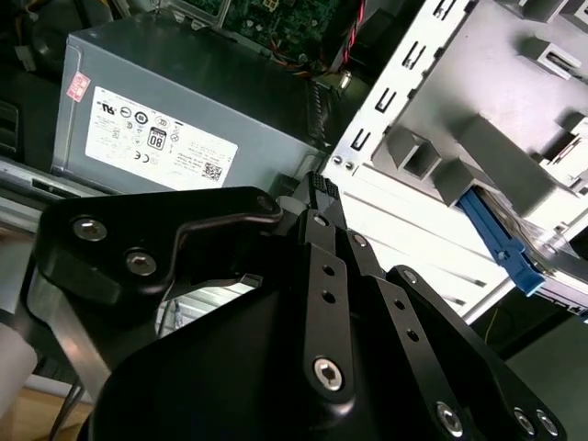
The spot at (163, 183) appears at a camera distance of 0.214 meters.
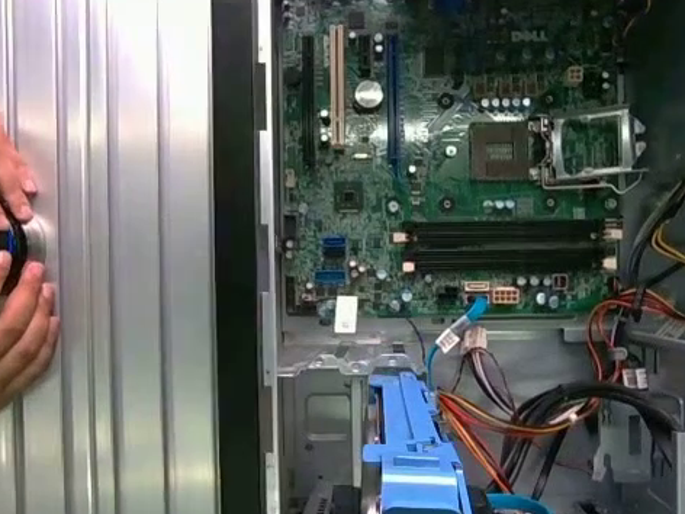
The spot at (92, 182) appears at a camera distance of 0.456 meters.
